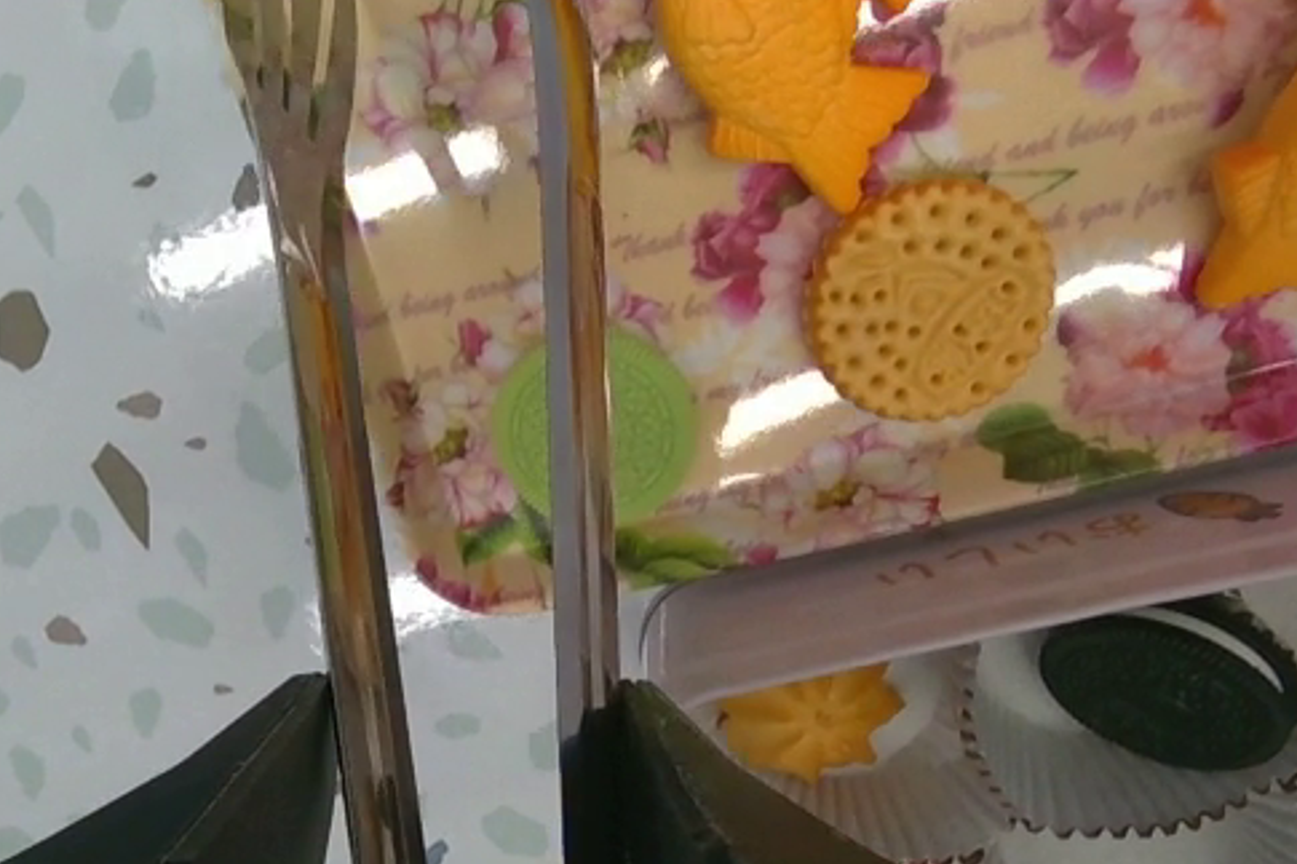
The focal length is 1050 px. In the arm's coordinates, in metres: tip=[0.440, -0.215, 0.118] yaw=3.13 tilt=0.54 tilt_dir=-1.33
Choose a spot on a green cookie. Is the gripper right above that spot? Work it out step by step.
Green cookie: pixel (653, 429)
Spot straight below the gripper: (548, 507)
Error right in the picture ≈ 0.023 m
Error up in the picture ≈ 0.020 m
Picture right, in the arm's axes = (cos(yaw), sin(yaw)) = (cos(3.13), sin(3.13)) = (-1.000, 0.012)
Picture up, in the arm's axes = (-sin(yaw), cos(yaw)) = (-0.012, -1.000)
Move = error right * picture right + error up * picture up = 0.023 * (-1.000, 0.012) + 0.020 * (-0.012, -1.000) = (-0.023, -0.020) m
New position = tip + move = (0.440, -0.215) + (-0.023, -0.020) = (0.417, -0.235) m
Length of the move = sqrt((-0.023)^2 + (-0.020)^2) = 0.030 m
Lined up (within 0.02 m)? 0.030 >= 0.02, so no
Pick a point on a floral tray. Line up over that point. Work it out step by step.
Floral tray: pixel (1116, 367)
Spot straight below the gripper: (548, 507)
Error right in the picture ≈ 0.118 m
Error up in the picture ≈ 0.035 m
Picture right, in the arm's axes = (cos(yaw), sin(yaw)) = (cos(3.13), sin(3.13)) = (-1.000, 0.012)
Picture up, in the arm's axes = (-sin(yaw), cos(yaw)) = (-0.012, -1.000)
Move = error right * picture right + error up * picture up = 0.118 * (-1.000, 0.012) + 0.035 * (-0.012, -1.000) = (-0.118, -0.034) m
New position = tip + move = (0.440, -0.215) + (-0.118, -0.034) = (0.322, -0.249) m
Length of the move = sqrt((-0.118)^2 + (-0.034)^2) = 0.123 m
Lined up before moving (within 0.02 m)? 0.123 >= 0.02, so no
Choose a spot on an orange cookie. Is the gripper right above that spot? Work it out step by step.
Orange cookie: pixel (814, 726)
Spot straight below the gripper: (548, 507)
Error right in the picture ≈ 0.062 m
Error up in the picture ≈ -0.045 m
Picture right, in the arm's axes = (cos(yaw), sin(yaw)) = (cos(3.13), sin(3.13)) = (-1.000, 0.012)
Picture up, in the arm's axes = (-sin(yaw), cos(yaw)) = (-0.012, -1.000)
Move = error right * picture right + error up * picture up = 0.062 * (-1.000, 0.012) + (-0.045) * (-0.012, -1.000) = (-0.061, 0.046) m
New position = tip + move = (0.440, -0.215) + (-0.061, 0.046) = (0.379, -0.169) m
Length of the move = sqrt((-0.061)^2 + 0.046^2) = 0.076 m
Lined up (within 0.02 m)? 0.076 >= 0.02, so no
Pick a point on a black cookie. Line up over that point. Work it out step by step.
Black cookie: pixel (1159, 678)
Spot straight below the gripper: (548, 507)
Error right in the picture ≈ 0.125 m
Error up in the picture ≈ -0.022 m
Picture right, in the arm's axes = (cos(yaw), sin(yaw)) = (cos(3.13), sin(3.13)) = (-1.000, 0.012)
Picture up, in the arm's axes = (-sin(yaw), cos(yaw)) = (-0.012, -1.000)
Move = error right * picture right + error up * picture up = 0.125 * (-1.000, 0.012) + (-0.022) * (-0.012, -1.000) = (-0.125, 0.024) m
New position = tip + move = (0.440, -0.215) + (-0.125, 0.024) = (0.315, -0.191) m
Length of the move = sqrt((-0.125)^2 + 0.024^2) = 0.127 m
Lined up before moving (within 0.02 m)? 0.127 >= 0.02, so no
